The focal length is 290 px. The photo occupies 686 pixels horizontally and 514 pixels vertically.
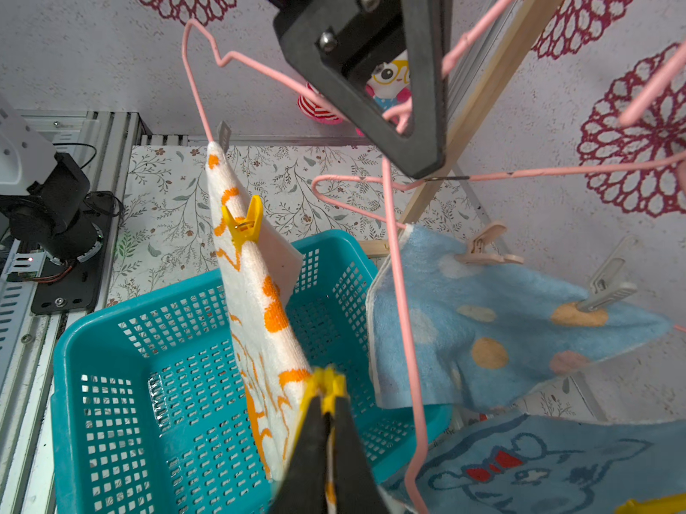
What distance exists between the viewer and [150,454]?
32.0cm

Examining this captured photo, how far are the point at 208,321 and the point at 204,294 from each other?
0.053 metres

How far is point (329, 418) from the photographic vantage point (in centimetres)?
8.6

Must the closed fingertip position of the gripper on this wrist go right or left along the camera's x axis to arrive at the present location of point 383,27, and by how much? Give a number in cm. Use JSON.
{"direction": "right", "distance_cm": 2.1}

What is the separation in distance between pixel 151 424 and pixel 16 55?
0.625m

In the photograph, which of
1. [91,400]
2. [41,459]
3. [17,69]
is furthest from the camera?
[17,69]

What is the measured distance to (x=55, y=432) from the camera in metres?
0.237

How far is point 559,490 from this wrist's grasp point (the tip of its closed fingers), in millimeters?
271

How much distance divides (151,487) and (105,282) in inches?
10.42

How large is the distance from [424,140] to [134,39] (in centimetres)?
63.3

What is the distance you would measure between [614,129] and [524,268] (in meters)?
0.372

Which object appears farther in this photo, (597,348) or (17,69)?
(17,69)

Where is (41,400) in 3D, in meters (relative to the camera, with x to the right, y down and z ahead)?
(-0.362, 0.161, 0.327)

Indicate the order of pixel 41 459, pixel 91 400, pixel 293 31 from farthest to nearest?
pixel 41 459 → pixel 91 400 → pixel 293 31

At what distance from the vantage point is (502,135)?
0.641 metres

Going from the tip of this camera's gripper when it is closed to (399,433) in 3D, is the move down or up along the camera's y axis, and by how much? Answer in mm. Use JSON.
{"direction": "down", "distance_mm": 135}

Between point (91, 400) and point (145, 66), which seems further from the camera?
point (145, 66)

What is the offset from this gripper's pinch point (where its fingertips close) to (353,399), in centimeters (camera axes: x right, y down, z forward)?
(1.9, 13.7, 31.2)

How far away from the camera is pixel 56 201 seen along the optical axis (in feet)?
1.004

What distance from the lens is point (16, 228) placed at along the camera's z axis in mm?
311

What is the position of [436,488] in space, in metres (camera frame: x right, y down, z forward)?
(0.100, 0.232, 0.319)

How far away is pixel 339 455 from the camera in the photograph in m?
0.070

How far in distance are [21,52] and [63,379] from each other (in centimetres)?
56.2

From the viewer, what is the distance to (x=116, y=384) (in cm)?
31.6

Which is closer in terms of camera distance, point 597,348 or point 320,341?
point 597,348

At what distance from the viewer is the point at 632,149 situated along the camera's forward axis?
447 mm

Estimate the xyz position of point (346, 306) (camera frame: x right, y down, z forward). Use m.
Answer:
(0.004, 0.071, 0.447)
